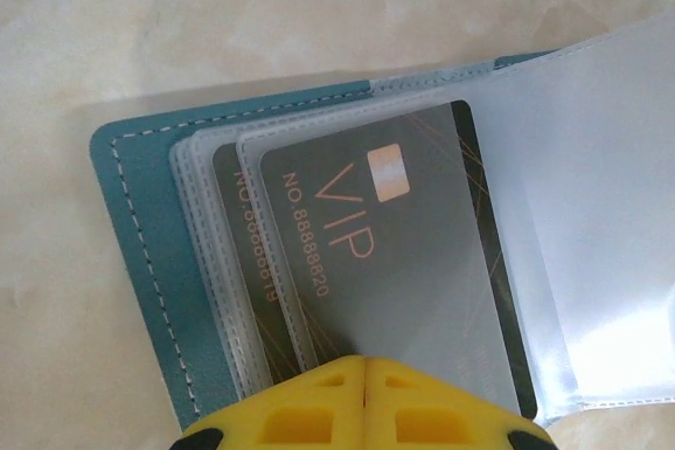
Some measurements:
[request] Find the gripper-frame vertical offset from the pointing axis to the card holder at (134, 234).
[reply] Just 3.4 cm up.
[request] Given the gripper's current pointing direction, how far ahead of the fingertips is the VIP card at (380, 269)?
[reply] Around 1.3 cm to go.
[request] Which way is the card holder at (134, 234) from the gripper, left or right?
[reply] Left, as far as I can tell.
